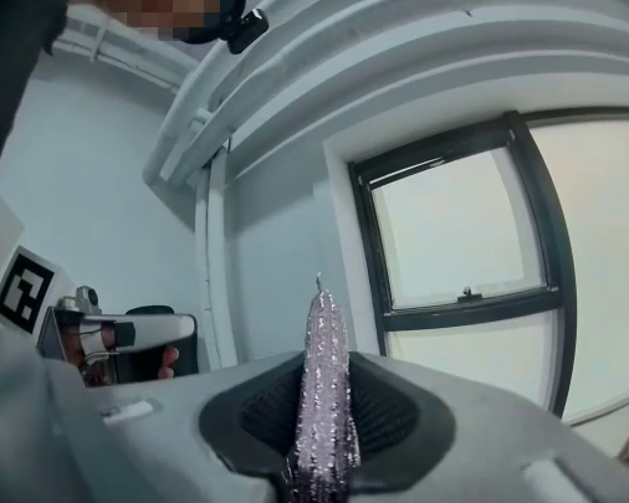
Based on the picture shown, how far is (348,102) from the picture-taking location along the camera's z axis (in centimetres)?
75.2

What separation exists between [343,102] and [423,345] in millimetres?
1303

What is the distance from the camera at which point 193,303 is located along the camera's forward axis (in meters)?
1.17

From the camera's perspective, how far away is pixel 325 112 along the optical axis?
0.83 m

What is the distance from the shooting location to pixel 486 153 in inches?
25.83

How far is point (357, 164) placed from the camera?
1019 millimetres

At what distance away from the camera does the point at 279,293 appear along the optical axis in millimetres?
931

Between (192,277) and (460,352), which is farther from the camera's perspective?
(192,277)

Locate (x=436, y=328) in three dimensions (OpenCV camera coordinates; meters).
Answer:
(0.580, 0.370, 0.739)

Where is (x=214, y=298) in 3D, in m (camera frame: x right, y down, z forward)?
(-0.525, 0.243, 0.906)

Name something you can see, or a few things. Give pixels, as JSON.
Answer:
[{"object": "glittery silver scrubber", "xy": [321, 411]}]

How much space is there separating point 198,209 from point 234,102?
25.60 inches

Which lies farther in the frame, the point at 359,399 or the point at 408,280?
the point at 408,280

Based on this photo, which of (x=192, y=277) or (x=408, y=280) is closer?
(x=408, y=280)

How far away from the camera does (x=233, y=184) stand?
4.172ft

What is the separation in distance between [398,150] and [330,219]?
1.893ft

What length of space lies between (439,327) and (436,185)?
2.348 ft

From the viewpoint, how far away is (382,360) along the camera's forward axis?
82 mm
